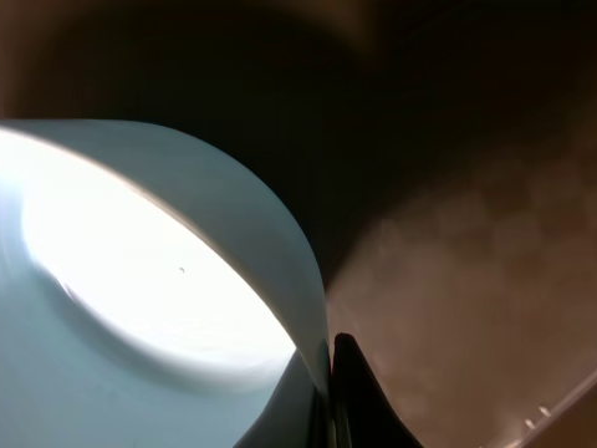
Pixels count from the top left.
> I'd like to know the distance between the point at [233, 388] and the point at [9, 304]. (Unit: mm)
Approximately 76 mm
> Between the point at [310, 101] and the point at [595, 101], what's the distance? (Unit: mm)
Approximately 69 mm
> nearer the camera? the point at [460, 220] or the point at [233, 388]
The point at [460, 220]
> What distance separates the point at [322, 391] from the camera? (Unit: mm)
Approximately 72 mm
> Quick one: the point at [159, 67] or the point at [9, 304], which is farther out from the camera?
The point at [9, 304]
